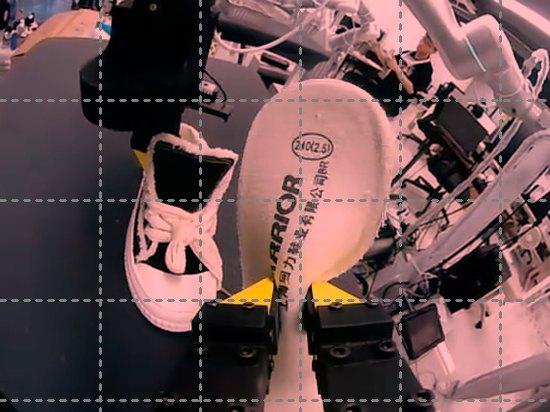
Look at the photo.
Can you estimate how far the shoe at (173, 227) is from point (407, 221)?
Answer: approx. 128.7 centimeters
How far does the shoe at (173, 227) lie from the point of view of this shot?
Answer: approx. 22.6 centimeters
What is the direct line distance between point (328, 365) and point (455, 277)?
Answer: approx. 145.8 centimeters
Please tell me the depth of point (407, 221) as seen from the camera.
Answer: approx. 125.2 centimeters
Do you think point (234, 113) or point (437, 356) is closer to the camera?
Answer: point (234, 113)
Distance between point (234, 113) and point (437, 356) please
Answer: approx. 173.5 centimeters
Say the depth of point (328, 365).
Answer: approx. 6.5 centimeters
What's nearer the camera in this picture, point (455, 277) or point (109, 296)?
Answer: point (109, 296)
